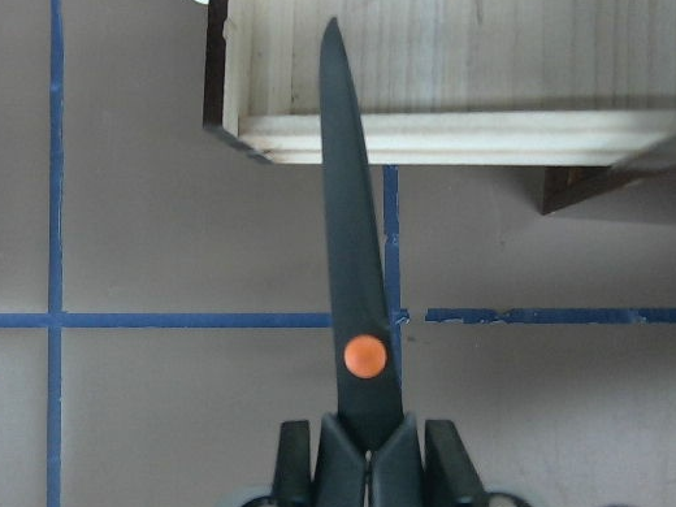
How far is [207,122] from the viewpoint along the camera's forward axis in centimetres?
25.9

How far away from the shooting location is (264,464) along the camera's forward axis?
41.0 centimetres

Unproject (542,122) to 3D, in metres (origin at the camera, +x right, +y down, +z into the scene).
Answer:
(0.091, -0.058, 0.269)

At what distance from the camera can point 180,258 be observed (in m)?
0.418

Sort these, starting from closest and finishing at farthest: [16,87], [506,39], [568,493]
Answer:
[506,39]
[568,493]
[16,87]

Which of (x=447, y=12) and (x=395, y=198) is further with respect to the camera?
(x=395, y=198)

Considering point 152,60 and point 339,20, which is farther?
point 152,60

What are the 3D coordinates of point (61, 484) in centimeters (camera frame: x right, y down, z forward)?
(-19.2, 16.1, 41.5)

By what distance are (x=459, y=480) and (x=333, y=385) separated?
11.33 inches

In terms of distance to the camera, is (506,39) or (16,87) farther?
(16,87)

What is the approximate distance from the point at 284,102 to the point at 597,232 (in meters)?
0.235

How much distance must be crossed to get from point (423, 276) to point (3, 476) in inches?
12.80

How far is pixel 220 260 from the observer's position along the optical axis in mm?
417

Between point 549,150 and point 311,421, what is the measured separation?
0.776 feet

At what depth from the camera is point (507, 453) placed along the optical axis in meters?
0.403

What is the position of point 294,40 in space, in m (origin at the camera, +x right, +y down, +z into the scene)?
(-0.022, -0.107, 0.300)

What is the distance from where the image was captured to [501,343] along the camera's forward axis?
406 mm

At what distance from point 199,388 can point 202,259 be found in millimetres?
89

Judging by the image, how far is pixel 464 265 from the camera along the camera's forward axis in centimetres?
41.0

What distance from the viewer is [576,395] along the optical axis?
402mm

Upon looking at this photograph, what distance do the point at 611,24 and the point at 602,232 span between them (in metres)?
0.156

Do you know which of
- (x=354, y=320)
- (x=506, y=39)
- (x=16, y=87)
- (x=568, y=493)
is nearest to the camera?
(x=354, y=320)

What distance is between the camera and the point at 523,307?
0.406 meters
